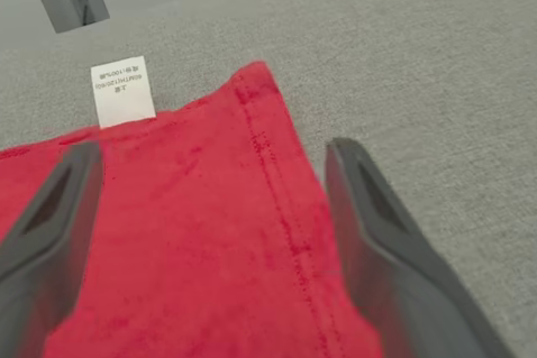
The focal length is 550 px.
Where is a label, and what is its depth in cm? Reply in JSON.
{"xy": [121, 91], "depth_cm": 24.5}
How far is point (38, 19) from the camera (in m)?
0.672
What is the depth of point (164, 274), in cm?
17.8
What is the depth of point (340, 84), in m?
0.249
